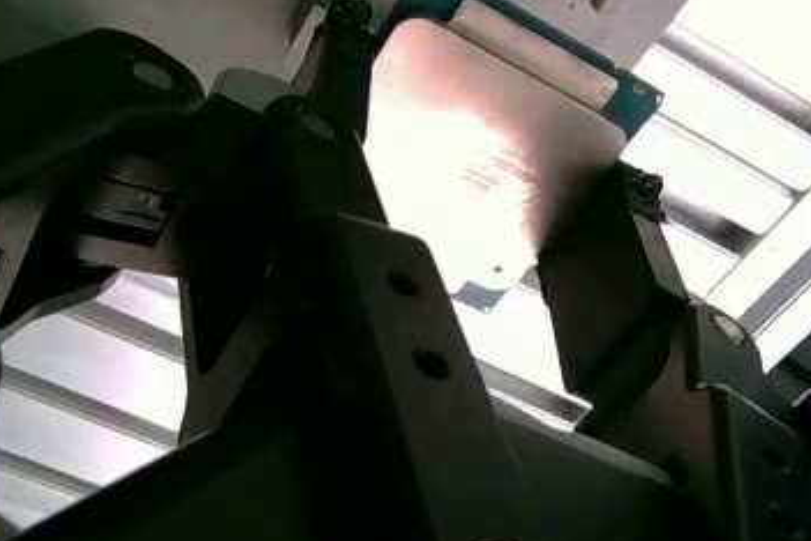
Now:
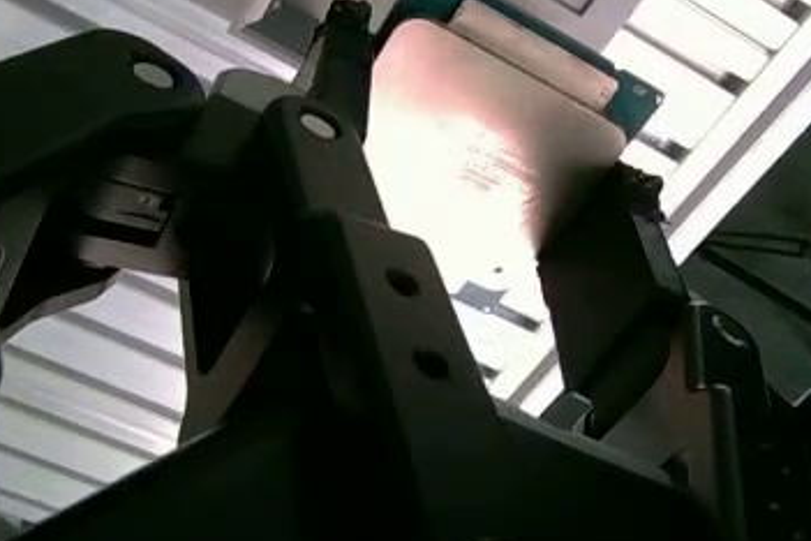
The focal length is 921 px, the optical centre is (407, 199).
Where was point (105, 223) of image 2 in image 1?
on the gripper
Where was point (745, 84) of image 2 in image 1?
[752, 237]
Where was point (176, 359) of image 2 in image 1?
out of view
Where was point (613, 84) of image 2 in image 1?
moved
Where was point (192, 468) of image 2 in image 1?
on the gripper
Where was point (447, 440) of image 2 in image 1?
on the gripper
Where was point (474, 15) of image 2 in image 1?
moved
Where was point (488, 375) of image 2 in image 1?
out of view
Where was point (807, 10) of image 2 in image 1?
out of view
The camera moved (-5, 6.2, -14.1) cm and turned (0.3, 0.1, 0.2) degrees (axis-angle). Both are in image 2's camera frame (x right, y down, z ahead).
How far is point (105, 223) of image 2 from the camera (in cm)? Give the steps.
Same point in image 1: it moves with the camera, so can't triangulate
Depth ≈ 10.3 cm
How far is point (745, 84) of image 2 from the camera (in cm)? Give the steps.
Same point in image 1: (752, 237)
Lens distortion: small
With the camera's turn undone = (752, 237) rotated by (-0.3, -0.1, -0.2) degrees = (750, 241)
Disparity in y = 241 - 84 = 157 px
Pixels from centre = 241 - 199 = 42 px
Depth = (focal length × move down - pixels from centre × move ahead) / disparity = (921 × 6.2 - 42 × (-14.1)) / 157 = (5710.2 - (-592.2)) / 157 = 6302.4 / 157 = 40.1 cm
